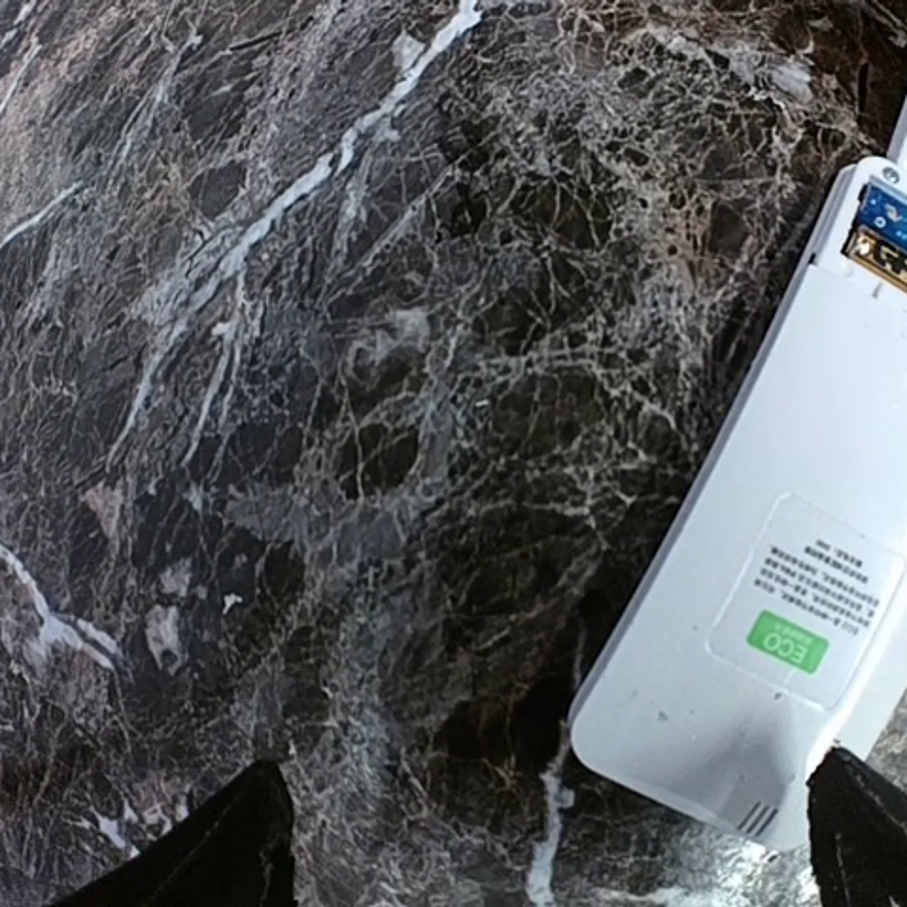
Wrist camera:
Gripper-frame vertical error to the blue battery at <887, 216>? Up: 9cm.
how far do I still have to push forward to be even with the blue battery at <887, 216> 6cm.
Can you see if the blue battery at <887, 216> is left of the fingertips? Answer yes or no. No.
